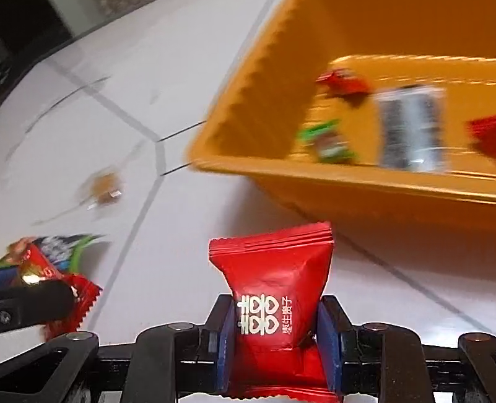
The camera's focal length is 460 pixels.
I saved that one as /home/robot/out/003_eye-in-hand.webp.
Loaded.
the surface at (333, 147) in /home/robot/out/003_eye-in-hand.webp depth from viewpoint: 29.9 centimeters
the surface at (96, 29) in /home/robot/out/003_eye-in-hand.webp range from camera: 64.6 centimeters
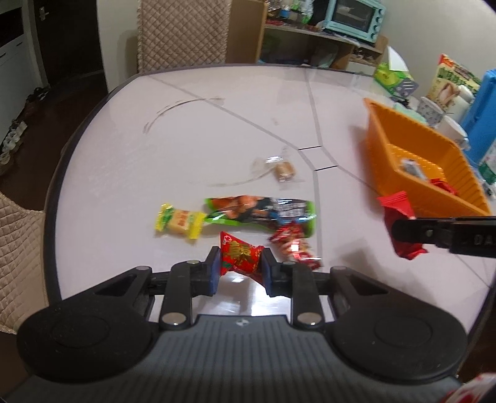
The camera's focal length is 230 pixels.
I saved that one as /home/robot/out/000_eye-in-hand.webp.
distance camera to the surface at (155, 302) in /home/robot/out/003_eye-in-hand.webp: 29.8 centimeters
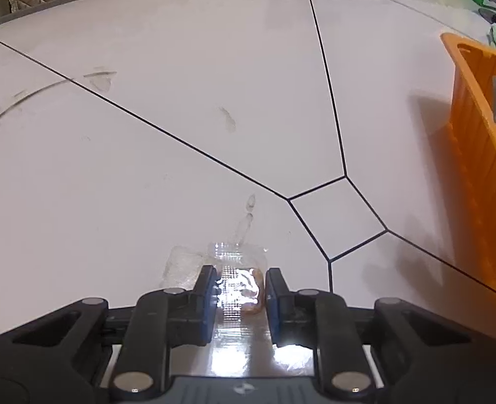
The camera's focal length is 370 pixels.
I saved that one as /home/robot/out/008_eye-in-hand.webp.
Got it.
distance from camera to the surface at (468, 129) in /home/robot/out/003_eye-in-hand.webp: 26.7 centimeters
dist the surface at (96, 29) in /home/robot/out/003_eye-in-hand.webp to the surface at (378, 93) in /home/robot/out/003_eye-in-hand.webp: 50.2 centimeters
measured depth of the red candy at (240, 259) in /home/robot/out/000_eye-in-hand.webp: 14.3 centimeters
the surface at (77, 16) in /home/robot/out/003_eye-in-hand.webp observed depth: 140.4 centimeters
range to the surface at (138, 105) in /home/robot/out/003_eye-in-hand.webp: 45.5 centimeters
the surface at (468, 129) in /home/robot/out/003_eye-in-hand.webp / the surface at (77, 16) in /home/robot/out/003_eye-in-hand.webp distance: 146.5 centimeters
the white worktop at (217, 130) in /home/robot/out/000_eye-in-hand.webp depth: 33.7 centimeters
